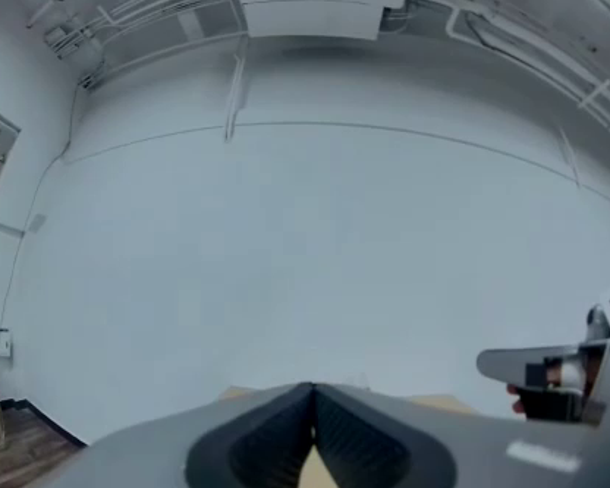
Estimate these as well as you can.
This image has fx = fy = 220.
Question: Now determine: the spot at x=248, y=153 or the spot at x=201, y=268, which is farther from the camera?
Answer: The spot at x=248, y=153 is further away.

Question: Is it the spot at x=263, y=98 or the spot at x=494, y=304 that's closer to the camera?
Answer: That's the spot at x=494, y=304.

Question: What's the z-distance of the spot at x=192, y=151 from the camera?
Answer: About 110.2 centimetres.

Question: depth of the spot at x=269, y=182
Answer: Its depth is about 101.8 centimetres.

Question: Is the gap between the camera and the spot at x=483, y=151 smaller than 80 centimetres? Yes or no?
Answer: No

